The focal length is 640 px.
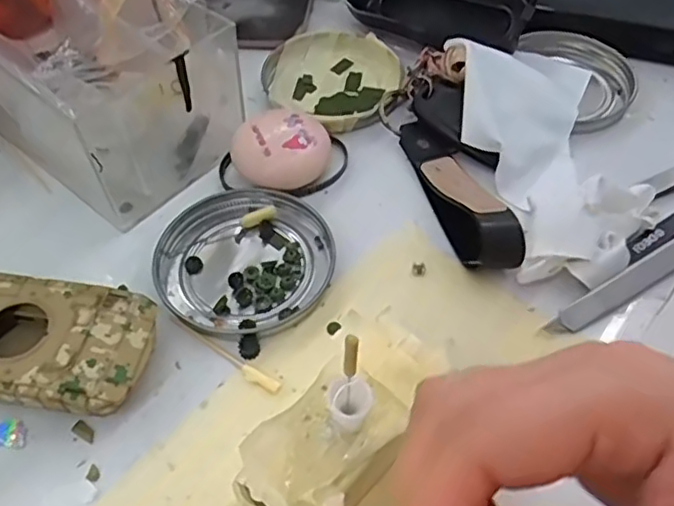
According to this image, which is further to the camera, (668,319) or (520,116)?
(520,116)

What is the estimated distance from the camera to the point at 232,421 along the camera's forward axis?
24.8 centimetres

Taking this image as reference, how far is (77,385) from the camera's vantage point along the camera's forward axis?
23.3 centimetres

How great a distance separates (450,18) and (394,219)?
164 millimetres

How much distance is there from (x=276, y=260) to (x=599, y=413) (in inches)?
7.05

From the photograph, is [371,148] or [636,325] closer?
[636,325]

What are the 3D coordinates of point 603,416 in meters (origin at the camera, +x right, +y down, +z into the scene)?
(0.057, 0.035, 0.137)

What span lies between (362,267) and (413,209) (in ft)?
0.14

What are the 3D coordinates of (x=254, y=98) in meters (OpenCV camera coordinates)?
(-0.047, -0.088, 0.364)

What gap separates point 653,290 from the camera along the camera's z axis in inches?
11.02

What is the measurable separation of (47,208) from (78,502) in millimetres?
150

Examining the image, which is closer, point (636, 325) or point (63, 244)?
point (636, 325)

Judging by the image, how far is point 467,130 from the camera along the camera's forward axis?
318mm

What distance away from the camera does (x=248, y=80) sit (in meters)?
0.37

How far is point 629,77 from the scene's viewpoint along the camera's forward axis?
1.171ft

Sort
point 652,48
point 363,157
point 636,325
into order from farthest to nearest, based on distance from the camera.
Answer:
point 652,48 → point 363,157 → point 636,325

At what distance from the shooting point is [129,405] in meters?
0.25

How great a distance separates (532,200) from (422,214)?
51 millimetres

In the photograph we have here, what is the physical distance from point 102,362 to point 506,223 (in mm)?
174

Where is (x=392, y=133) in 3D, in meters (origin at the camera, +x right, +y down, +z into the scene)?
(0.029, -0.063, 0.338)

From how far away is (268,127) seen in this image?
0.31 metres

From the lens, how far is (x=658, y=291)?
11.04 inches

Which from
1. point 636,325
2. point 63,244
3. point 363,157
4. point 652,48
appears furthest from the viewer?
point 652,48
